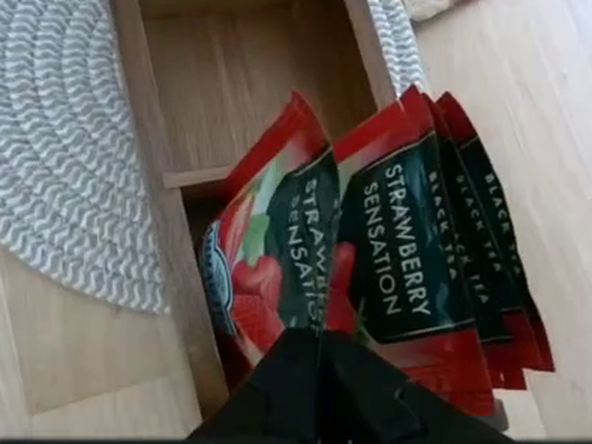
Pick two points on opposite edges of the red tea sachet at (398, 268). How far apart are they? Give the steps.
Real span ≈ 2.4 cm
Edges: (348, 279), (455, 256)
Span in the image = √((455 − 348)² + (279 − 256)²) = 109 px
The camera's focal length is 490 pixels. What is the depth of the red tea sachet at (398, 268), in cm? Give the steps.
Depth = focal length × real span ÷ span in the image = 490 × 2.4 ÷ 109 = 10.8 cm
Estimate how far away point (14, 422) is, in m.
0.160
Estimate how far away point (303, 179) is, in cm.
11.0
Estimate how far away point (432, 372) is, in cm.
10.3
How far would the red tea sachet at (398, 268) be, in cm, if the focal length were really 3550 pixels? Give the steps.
Depth = focal length × real span ÷ span in the image = 3550 × 2.4 ÷ 109 = 78.2 cm
